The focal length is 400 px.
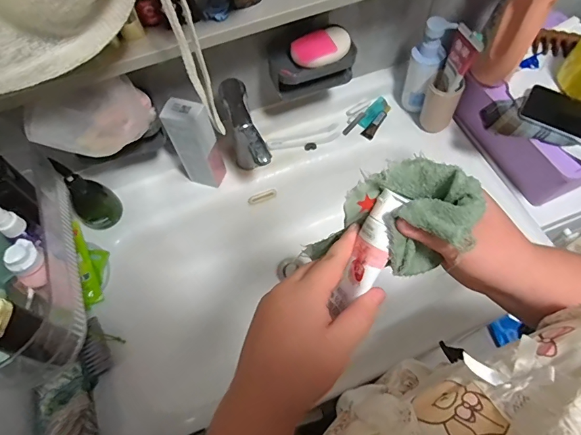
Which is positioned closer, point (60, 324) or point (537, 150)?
point (60, 324)

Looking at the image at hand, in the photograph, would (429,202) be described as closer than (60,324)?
Yes

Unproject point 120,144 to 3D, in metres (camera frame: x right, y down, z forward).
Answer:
(-0.234, -0.100, 0.556)

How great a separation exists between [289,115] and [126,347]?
49.3 cm

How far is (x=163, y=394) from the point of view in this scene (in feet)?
2.041

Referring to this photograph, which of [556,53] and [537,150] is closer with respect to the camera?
[537,150]

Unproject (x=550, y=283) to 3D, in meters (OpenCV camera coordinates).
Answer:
(0.187, 0.047, 0.281)

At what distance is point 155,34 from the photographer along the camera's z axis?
48.7cm

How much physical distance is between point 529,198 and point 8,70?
0.749 m

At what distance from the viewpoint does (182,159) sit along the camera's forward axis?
68.2 cm

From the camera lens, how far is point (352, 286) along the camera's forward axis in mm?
292

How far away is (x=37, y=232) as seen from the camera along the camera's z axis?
1.462ft

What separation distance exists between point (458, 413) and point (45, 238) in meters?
0.436

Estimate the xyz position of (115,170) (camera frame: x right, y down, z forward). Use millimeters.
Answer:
(-307, -82, 709)

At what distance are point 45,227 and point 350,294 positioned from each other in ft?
1.194

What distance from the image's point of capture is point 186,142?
0.632 metres

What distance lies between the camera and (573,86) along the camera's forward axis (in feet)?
2.125

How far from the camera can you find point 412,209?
0.261 m

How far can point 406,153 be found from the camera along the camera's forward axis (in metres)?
0.762

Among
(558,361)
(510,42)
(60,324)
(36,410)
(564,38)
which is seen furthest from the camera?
(564,38)

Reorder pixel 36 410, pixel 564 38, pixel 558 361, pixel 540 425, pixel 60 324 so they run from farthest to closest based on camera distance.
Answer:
pixel 564 38, pixel 36 410, pixel 60 324, pixel 558 361, pixel 540 425

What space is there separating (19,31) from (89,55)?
0.057 m

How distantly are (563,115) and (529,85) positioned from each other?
73 millimetres
